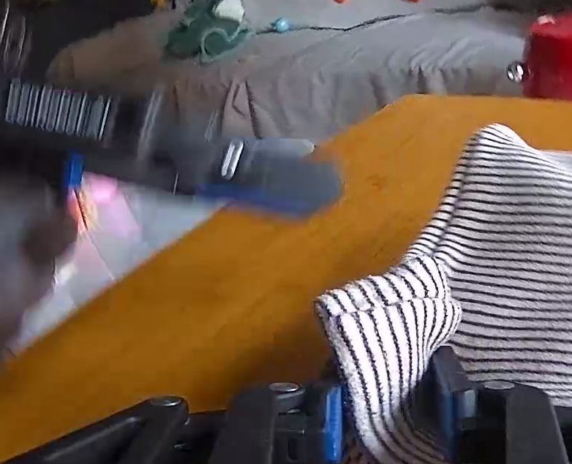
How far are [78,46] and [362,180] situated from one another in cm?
229.2

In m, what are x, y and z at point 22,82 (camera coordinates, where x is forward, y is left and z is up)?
(0.142, 0.079, 0.043)

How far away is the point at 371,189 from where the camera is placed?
0.417 meters

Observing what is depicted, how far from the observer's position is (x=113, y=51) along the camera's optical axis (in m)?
2.320

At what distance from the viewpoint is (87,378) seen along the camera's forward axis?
0.985 ft

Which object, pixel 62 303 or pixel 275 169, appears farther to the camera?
pixel 62 303

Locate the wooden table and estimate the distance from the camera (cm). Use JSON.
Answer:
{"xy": [248, 294], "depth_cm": 33.6}

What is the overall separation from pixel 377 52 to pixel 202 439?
1.311 meters

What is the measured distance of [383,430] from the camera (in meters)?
0.118

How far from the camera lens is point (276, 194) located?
0.518 feet

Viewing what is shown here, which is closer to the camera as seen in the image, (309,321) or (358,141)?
(309,321)

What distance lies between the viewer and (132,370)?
0.297 metres

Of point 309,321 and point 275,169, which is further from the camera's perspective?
point 309,321

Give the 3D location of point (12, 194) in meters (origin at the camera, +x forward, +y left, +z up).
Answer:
(0.183, 0.101, 0.014)

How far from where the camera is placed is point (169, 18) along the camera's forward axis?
2.478 meters

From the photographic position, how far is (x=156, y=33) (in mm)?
2409

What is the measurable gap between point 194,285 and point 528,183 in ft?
0.809
